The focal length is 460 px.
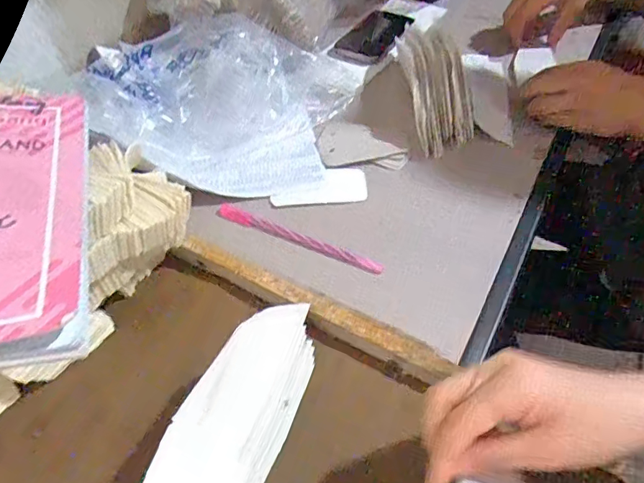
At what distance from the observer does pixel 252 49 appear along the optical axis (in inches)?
21.76

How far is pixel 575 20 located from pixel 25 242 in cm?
82.1

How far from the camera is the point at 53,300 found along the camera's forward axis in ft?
0.84

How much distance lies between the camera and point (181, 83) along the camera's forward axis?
0.55 m

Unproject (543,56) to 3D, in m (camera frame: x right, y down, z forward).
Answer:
(0.331, -0.278, 0.699)

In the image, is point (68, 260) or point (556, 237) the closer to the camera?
point (68, 260)

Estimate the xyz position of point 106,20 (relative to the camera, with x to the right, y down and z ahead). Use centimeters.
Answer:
(-28.6, -29.3, 60.6)

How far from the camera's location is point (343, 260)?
0.44m

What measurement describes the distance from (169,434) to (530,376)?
224 mm

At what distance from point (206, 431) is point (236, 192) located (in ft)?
0.87

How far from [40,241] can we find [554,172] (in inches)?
20.52

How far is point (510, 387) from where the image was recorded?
26.7 cm

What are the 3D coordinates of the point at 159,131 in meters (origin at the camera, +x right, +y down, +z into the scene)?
(-0.186, -0.126, 0.526)

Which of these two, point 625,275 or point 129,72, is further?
point 625,275

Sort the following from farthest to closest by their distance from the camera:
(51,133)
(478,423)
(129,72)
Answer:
(129,72), (51,133), (478,423)

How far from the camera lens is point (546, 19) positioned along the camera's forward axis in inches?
29.95

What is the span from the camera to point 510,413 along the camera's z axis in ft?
0.86

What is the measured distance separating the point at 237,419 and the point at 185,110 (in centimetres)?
37.9

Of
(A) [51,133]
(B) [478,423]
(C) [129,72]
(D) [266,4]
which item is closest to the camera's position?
(B) [478,423]

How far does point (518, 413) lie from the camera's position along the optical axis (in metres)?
0.26

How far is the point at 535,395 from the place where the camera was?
10.36 inches

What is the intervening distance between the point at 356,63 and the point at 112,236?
17.76 inches

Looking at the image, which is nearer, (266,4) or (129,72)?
(129,72)
